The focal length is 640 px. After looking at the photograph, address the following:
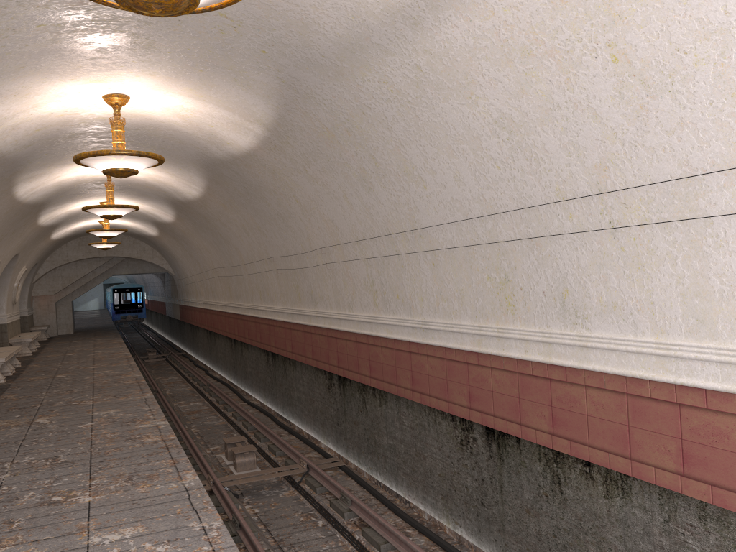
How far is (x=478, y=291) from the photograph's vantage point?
5.78 metres

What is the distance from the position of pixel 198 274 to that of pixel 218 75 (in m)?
14.8

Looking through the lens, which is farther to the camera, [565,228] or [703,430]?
[565,228]

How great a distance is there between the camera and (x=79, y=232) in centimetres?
2289

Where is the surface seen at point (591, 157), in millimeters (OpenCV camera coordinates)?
(1419, -752, 4052)

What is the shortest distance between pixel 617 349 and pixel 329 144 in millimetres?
3855

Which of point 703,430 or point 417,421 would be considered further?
point 417,421

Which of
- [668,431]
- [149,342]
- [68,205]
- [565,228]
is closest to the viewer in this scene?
[668,431]

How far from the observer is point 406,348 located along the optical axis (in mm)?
7272

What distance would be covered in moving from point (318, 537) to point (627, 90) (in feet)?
18.6

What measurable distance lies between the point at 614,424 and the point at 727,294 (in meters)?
1.30

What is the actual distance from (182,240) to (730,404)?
17.5 meters

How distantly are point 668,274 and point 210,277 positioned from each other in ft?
53.2

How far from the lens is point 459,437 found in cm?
649

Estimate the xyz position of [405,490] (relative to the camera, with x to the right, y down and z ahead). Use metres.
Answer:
(0.45, 2.61, 7.75)

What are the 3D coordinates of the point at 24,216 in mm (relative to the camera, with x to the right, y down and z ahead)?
(-7316, -1264, 13588)

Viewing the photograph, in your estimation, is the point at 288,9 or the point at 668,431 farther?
the point at 288,9

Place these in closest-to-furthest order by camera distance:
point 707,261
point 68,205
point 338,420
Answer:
point 707,261 → point 338,420 → point 68,205

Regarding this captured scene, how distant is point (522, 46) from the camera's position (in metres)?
3.91

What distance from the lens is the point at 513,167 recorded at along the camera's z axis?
187 inches

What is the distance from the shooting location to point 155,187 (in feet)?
44.5

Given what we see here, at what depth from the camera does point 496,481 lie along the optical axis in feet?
19.4

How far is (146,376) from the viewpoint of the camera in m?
19.1
